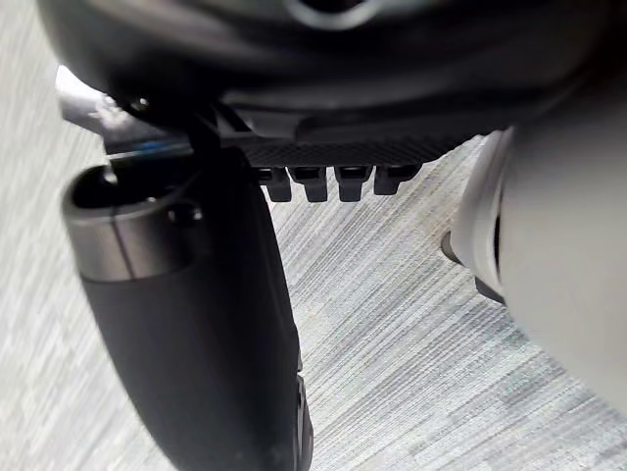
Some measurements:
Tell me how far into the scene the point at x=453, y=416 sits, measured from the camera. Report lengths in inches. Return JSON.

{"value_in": 19.9}

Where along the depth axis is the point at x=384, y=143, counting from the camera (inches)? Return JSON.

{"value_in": 2.5}

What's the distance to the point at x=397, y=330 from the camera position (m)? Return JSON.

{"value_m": 0.566}

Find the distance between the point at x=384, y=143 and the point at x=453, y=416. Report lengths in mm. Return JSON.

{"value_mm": 591}

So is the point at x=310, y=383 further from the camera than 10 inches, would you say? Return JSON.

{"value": true}

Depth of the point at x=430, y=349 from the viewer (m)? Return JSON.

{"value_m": 0.532}

